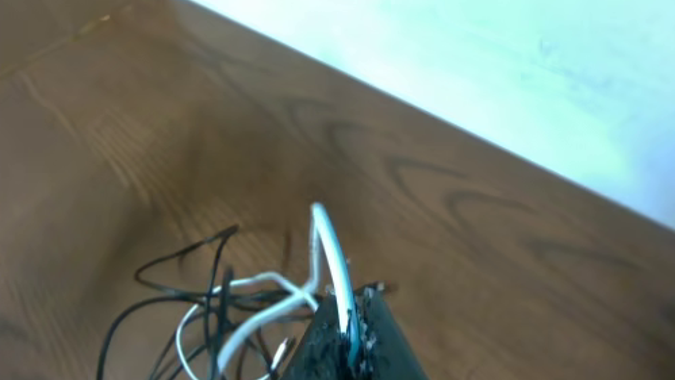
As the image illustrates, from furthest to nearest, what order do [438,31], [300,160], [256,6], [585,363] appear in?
[256,6], [300,160], [438,31], [585,363]

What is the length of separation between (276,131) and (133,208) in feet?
0.721

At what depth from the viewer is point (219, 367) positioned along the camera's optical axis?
1.465ft

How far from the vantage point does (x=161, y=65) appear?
77.9cm

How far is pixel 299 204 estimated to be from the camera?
55.5cm

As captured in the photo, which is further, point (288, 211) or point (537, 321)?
point (288, 211)

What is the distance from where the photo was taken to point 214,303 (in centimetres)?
48.9

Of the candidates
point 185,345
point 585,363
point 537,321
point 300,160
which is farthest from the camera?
point 300,160

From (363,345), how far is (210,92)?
0.693 m

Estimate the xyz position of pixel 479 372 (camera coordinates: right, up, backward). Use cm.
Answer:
(13.2, -17.0, -41.1)

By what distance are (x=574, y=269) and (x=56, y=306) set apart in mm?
579

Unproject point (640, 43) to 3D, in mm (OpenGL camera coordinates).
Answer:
(260, 125, -365)

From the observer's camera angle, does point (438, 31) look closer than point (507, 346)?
No

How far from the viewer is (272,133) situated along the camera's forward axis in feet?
2.093

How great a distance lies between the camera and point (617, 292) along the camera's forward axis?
1.433 ft

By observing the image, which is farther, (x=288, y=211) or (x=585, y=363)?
(x=288, y=211)

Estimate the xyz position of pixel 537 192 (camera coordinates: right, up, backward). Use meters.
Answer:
(0.239, -0.003, -0.519)

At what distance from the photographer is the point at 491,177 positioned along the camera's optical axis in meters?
0.541

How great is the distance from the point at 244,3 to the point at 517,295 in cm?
65.2

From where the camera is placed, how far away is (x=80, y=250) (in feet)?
1.828

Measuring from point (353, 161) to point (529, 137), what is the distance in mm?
220

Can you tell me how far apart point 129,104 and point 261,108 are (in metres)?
0.233

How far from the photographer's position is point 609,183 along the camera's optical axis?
487 mm
